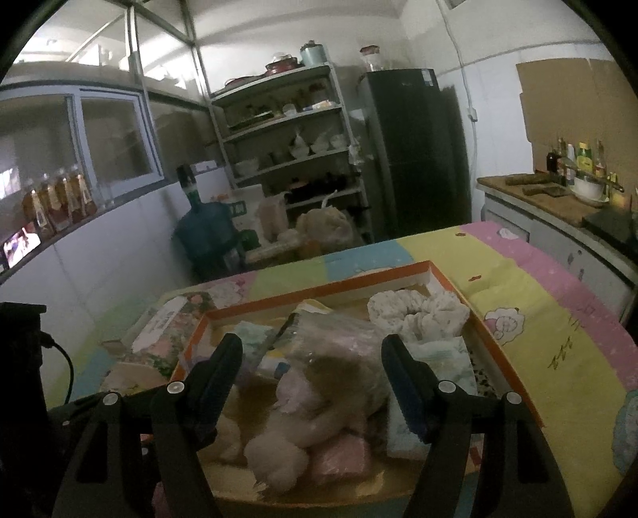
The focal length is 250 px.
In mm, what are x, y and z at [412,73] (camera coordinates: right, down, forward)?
(684, -1379, 1181)

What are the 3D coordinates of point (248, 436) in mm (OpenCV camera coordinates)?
(-54, 136, 166)

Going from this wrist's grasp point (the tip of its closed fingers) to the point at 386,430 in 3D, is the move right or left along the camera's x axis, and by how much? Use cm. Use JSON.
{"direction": "right", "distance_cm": 4.5}

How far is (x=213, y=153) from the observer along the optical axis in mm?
1706

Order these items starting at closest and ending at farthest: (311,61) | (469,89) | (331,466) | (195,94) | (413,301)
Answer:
(331,466) < (413,301) < (469,89) < (311,61) < (195,94)

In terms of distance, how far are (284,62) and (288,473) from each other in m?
2.160

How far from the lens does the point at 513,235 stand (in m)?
0.314

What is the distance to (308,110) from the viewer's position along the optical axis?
64.42 inches

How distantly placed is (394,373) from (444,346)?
0.069 m

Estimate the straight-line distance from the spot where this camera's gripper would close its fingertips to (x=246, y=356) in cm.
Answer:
11.4

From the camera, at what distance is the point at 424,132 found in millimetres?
1432

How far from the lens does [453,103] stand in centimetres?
136.8

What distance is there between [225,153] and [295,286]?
1.717 m

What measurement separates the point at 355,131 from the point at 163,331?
1.990m

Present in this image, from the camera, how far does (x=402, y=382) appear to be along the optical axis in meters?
0.084

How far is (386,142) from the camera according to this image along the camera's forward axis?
1.485 metres

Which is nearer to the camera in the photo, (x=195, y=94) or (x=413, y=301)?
(x=413, y=301)

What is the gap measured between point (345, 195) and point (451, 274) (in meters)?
1.728

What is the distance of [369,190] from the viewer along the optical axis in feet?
6.437

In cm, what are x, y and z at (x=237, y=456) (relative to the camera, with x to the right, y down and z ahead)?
(-6.1, 14.8, 15.0)

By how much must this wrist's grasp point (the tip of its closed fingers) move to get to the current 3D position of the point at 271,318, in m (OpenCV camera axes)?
(-0.053, 0.021, 0.168)

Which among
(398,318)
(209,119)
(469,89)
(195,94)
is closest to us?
(398,318)

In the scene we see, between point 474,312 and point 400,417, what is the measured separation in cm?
11.8

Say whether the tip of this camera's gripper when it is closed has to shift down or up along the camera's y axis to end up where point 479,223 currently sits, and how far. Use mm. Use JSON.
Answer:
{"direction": "up", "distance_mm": 128}

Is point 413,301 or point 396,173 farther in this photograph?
point 396,173

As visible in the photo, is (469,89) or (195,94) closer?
(469,89)

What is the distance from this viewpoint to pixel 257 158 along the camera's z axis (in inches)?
73.24
